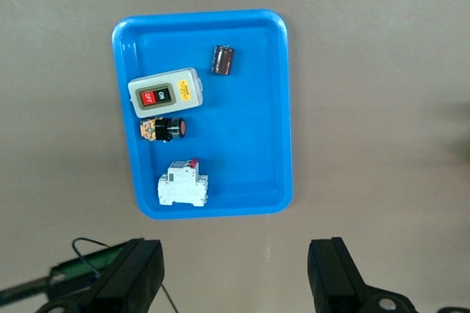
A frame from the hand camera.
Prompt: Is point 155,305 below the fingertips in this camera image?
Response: yes

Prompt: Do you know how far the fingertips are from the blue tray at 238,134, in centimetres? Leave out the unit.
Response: 40.1

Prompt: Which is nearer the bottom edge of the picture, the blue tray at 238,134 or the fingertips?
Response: the fingertips

